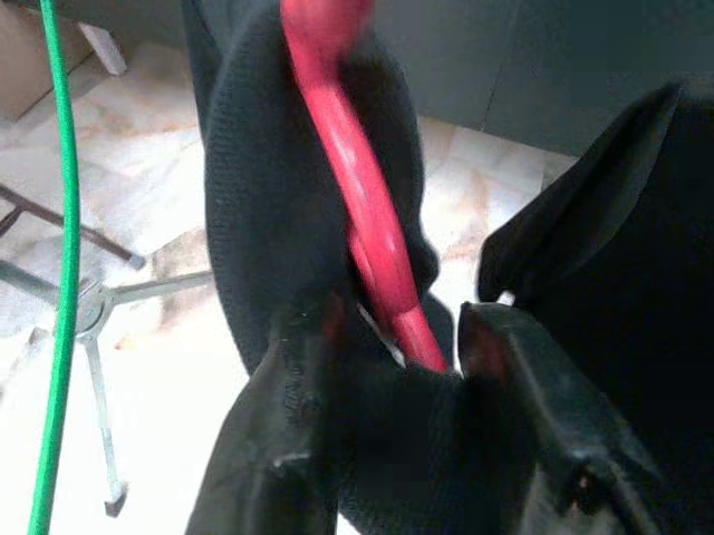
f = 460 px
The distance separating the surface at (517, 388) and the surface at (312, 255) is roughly 5.3cm.
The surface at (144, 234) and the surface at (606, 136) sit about 96.5cm from each other.
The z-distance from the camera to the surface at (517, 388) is 6.8cm.
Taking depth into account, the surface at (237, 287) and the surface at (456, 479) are 5.8cm apart.
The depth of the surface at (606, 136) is 20.9cm.
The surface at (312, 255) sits 10.3cm from the camera.
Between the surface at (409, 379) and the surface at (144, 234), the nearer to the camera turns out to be the surface at (409, 379).
